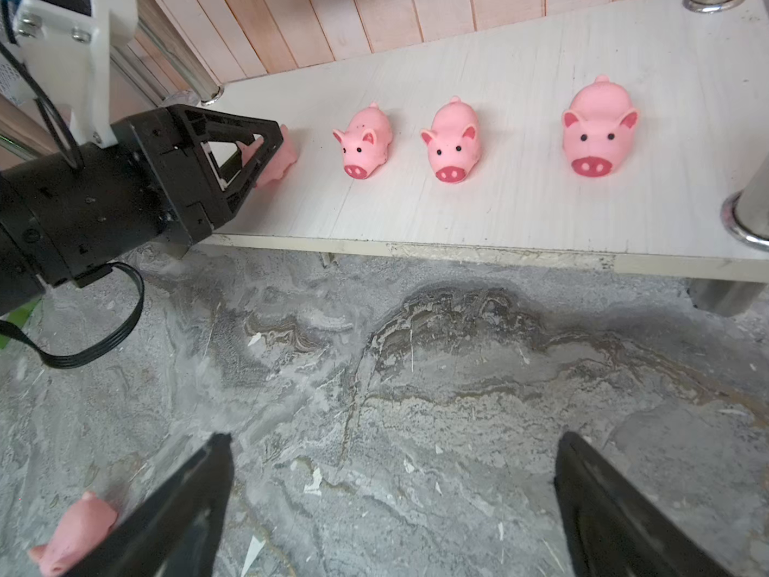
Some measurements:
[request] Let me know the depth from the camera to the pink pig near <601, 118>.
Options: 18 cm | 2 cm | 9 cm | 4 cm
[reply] 18 cm
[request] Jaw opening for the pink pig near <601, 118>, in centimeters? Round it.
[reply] 4 cm
